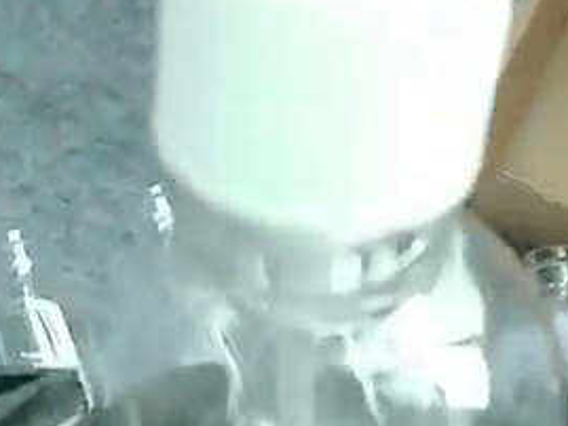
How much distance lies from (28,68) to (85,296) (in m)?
0.085

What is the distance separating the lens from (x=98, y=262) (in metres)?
0.294

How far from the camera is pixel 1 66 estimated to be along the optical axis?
33.0cm

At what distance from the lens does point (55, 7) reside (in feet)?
1.098

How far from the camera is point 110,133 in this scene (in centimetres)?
31.1

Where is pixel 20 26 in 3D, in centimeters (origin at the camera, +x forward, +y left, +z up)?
(33.5, 8.9, 6.3)

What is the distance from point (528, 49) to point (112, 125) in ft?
0.439

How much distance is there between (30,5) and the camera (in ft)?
1.107

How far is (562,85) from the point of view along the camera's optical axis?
28.1cm

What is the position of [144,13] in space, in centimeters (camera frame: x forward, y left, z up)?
(32.6, 4.6, 6.7)

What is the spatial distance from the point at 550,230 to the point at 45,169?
0.160 meters

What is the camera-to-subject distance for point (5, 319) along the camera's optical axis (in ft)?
0.961

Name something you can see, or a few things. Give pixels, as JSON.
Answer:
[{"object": "clear bottle", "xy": [322, 382]}]

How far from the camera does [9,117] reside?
1.053 feet
